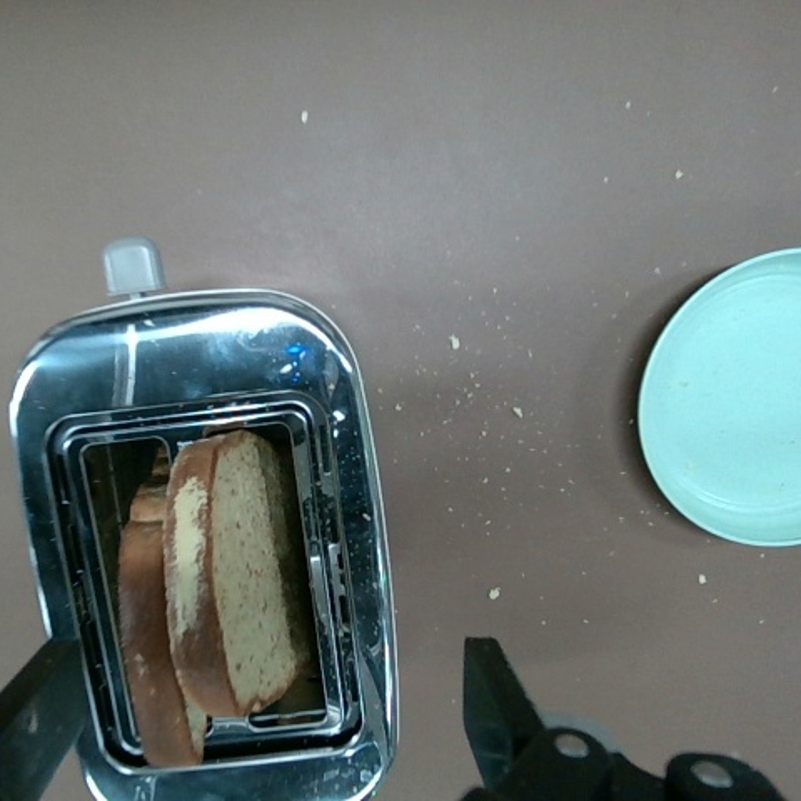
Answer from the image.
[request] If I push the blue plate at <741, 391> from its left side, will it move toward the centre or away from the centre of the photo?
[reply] Away from the centre.
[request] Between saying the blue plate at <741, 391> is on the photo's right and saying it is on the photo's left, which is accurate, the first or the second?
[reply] The first.
